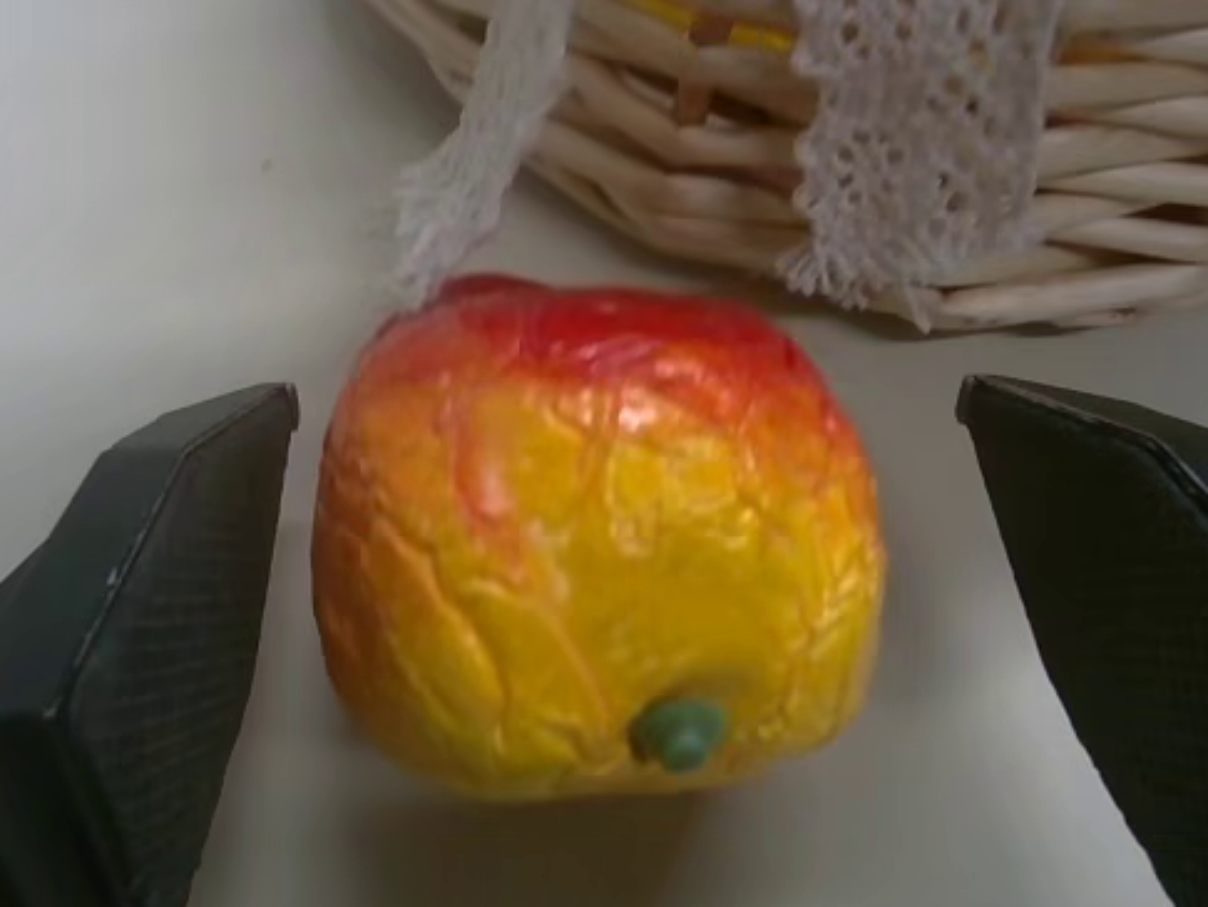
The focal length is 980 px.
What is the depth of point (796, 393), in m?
0.09
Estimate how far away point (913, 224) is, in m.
0.10
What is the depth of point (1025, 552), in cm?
8.9
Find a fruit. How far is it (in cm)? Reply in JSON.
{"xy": [592, 535], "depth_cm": 7.3}
